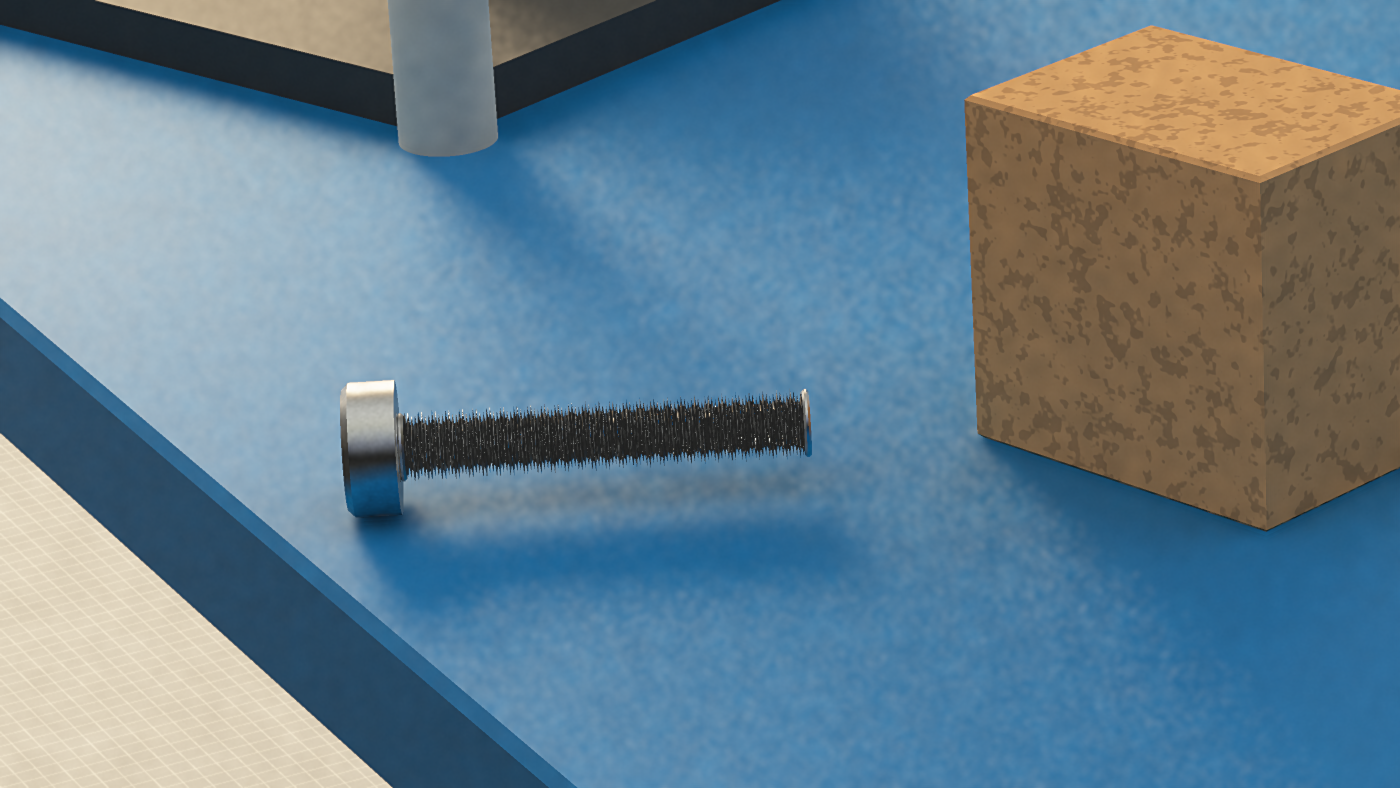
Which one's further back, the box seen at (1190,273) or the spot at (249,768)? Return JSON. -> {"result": "spot at (249,768)"}
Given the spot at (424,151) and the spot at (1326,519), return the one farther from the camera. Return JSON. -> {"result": "spot at (424,151)"}
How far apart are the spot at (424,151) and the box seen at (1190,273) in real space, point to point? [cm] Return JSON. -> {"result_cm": 24.1}
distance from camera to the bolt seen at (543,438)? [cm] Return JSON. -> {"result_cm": 98.3}
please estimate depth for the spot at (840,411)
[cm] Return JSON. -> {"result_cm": 102.0}
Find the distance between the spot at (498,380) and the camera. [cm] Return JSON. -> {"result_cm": 104.2}
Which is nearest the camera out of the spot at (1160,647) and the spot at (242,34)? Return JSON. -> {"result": "spot at (1160,647)"}
